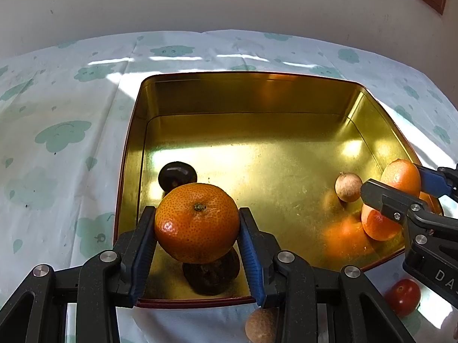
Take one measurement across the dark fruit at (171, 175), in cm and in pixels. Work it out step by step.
True span ~ 2.7 cm
Opposite edges: (158, 181), (193, 168)
Span in the image = sqrt((193 - 158)**2 + (181 - 168)**2) = 37 px
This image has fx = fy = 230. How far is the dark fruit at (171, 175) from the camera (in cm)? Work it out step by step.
Distance = focal length * true span / span in the image = 230 * 2.7 / 37 = 16.8 cm
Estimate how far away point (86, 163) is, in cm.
19.1
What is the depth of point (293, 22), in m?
0.47
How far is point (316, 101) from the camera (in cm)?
22.1
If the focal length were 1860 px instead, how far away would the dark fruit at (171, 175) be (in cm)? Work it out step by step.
Distance = focal length * true span / span in the image = 1860 * 2.7 / 37 = 135.7 cm
